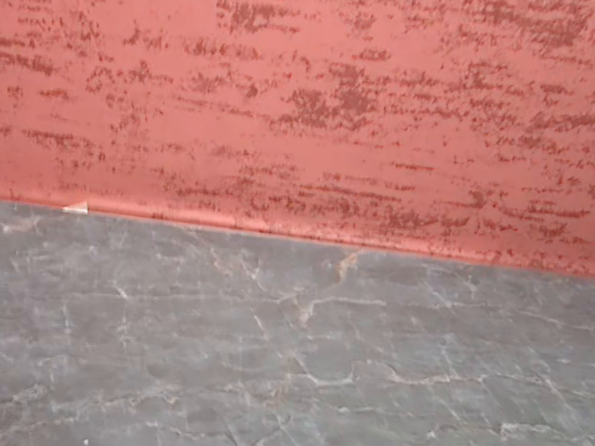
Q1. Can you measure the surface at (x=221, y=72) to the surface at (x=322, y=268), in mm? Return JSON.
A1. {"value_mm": 170}

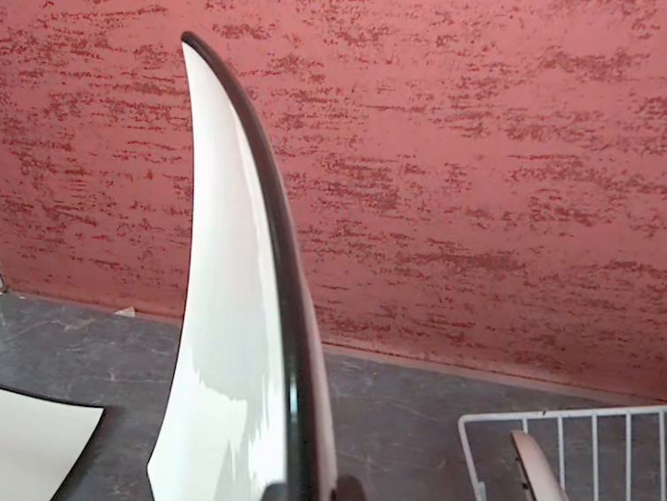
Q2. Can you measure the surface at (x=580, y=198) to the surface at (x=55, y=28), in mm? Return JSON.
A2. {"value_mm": 555}

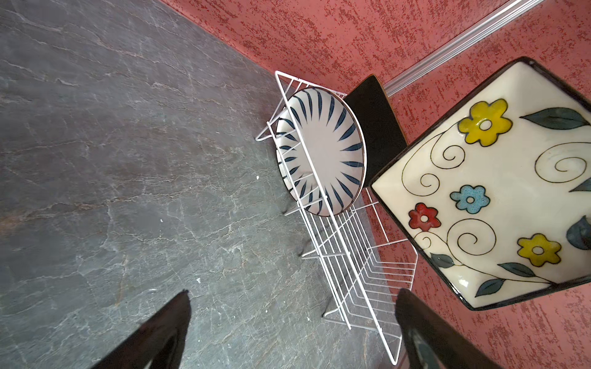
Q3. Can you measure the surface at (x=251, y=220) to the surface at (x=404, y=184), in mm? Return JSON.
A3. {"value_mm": 256}

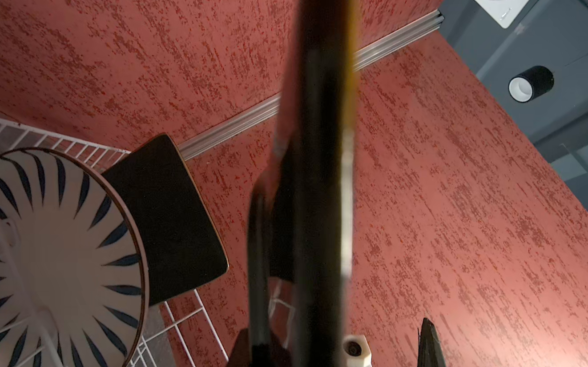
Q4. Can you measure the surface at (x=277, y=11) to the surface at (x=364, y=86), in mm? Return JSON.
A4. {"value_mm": 365}

